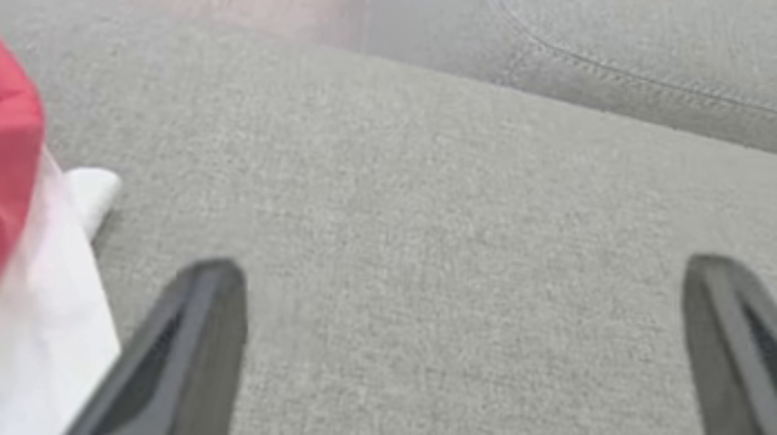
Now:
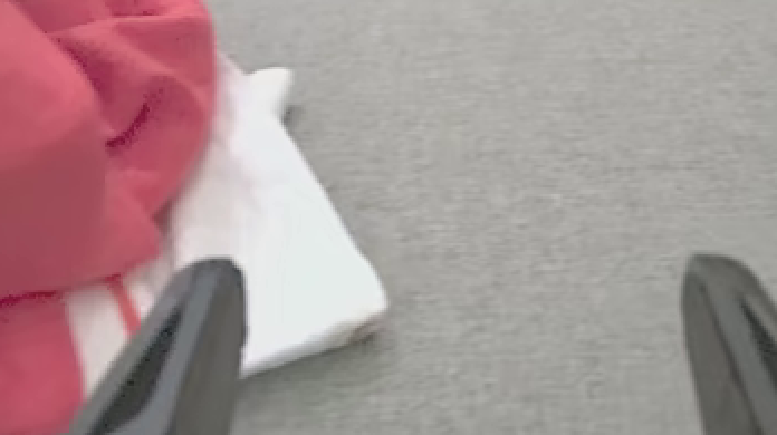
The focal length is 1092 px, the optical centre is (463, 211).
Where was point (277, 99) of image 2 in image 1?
[95, 209]
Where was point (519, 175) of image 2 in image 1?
[329, 355]
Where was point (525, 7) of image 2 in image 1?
[378, 143]
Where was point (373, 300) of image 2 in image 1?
out of view
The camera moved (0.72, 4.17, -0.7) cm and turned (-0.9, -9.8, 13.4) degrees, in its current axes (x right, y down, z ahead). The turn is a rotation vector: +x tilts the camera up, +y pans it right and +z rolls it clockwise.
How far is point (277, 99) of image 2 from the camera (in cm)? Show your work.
Same point in image 1: (95, 209)
Lens distortion: small
With the camera's turn undone = (95, 209) rotated by (0.9, 9.8, -13.4) degrees = (299, 253)
Shift in y = 253 - 99 = 154 px
Pixels from centre = 253 - 211 = 42 px
Depth = (focal length * move down - pixels from centre * move ahead) / shift = (1092 * 4.17 - 42 * (-0.7)) / 154 = (4553.64 - (-29.4)) / 154 = 4583.04 / 154 = 29.8 cm
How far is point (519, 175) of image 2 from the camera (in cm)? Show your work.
Same point in image 1: (329, 355)
Lens distortion: small
With the camera's turn undone = (329, 355) rotated by (0.9, 9.8, -13.4) degrees = (550, 342)
Shift in y = 342 - 175 = 167 px
Pixels from centre = 342 - 211 = 131 px
Depth = (focal length * move down - pixels from centre * move ahead) / shift = (1092 * 4.17 - 131 * (-0.7)) / 167 = (4553.64 - (-91.7)) / 167 = 4645.34 / 167 = 27.8 cm
